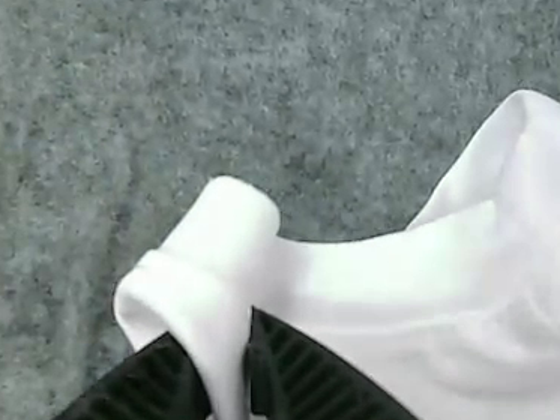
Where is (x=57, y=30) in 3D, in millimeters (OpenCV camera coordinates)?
(-52, -42, 162)

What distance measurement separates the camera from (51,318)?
0.15 m

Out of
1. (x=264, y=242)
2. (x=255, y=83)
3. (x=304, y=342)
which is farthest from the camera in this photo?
(x=255, y=83)

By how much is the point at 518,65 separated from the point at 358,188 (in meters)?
0.05

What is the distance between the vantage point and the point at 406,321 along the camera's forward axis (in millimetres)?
147

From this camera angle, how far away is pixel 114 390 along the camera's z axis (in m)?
0.10

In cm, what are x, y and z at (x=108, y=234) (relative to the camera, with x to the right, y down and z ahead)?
(-3.9, 0.6, 15.4)

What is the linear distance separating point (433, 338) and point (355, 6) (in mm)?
83

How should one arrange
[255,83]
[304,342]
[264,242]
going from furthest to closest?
1. [255,83]
2. [264,242]
3. [304,342]

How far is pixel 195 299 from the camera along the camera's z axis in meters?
0.13

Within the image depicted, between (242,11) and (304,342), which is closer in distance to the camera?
(304,342)

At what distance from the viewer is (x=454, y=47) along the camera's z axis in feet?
0.56

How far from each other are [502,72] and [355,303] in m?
0.07

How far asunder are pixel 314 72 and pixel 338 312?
0.195 feet

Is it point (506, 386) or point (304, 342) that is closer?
point (304, 342)

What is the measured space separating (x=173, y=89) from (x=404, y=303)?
7.3cm

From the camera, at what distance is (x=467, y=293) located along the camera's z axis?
0.15 m

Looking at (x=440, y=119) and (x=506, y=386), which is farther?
(x=440, y=119)

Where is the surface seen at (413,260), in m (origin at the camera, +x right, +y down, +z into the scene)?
(0.029, 0.011, 0.149)

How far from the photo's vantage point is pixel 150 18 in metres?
0.17

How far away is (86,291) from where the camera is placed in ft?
0.50

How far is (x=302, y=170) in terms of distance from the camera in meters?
0.16
